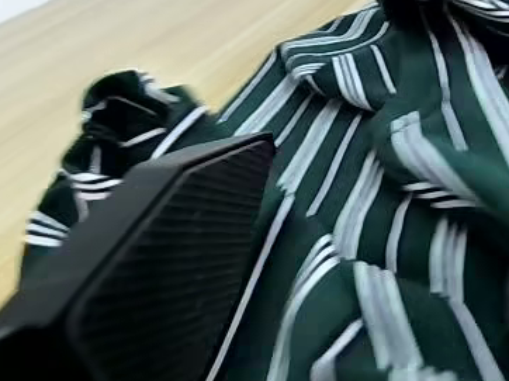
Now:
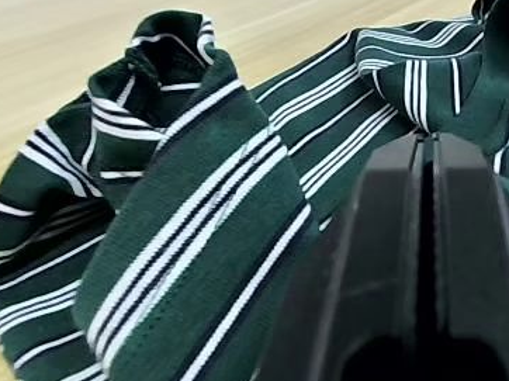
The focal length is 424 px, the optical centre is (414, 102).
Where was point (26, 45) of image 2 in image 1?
[23, 125]
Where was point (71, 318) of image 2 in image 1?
hidden
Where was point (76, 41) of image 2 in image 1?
[68, 109]
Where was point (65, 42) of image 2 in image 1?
[58, 113]
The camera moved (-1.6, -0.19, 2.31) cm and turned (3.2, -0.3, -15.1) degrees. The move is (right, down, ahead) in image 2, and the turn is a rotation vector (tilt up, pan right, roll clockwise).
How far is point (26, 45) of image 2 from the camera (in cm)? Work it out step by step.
In image 1: (23, 125)
Lens distortion: small
Without the rotation = (23, 125) rotated by (-3.2, 0.3, 15.1) degrees = (32, 46)
Disparity in x = 32 − 26 = 6 px, too small to triangulate
Depth by eye ≈ 31.1 cm
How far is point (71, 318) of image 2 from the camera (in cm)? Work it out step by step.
In image 1: hidden, so can't triangulate
Depth by eye ≈ 12.1 cm
